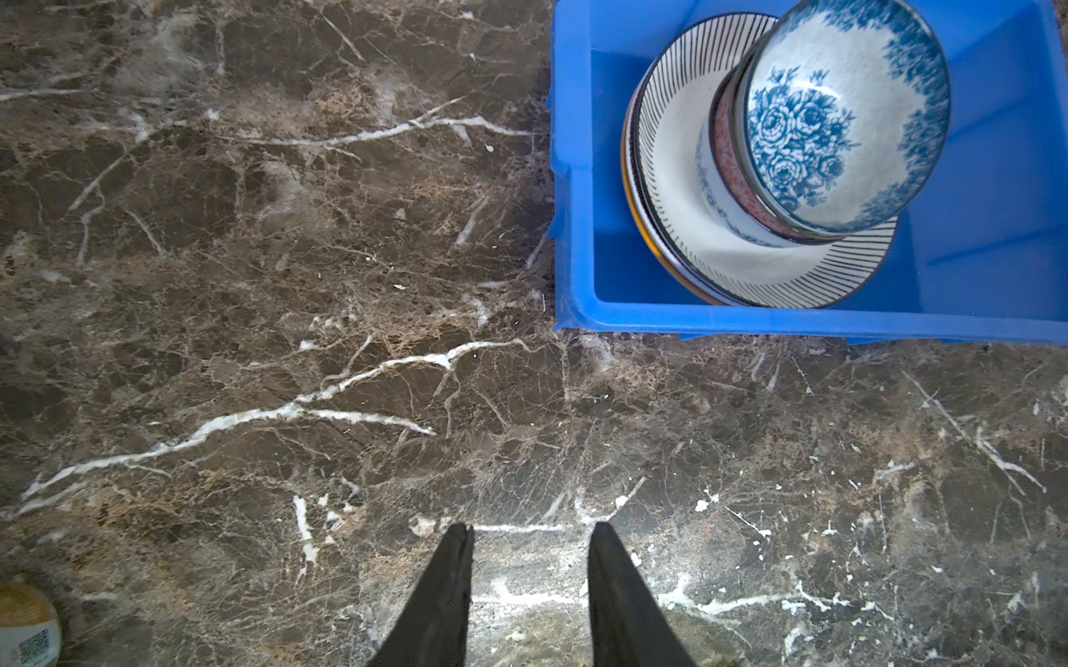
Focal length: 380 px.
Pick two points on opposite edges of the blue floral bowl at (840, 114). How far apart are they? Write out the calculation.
Actual size: about 11.9 cm
Edge pixels: (730, 118), (949, 118)
Apparent size = 949 - 730 = 219 px
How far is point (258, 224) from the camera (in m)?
0.25
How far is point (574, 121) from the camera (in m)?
0.19
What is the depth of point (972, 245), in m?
0.30
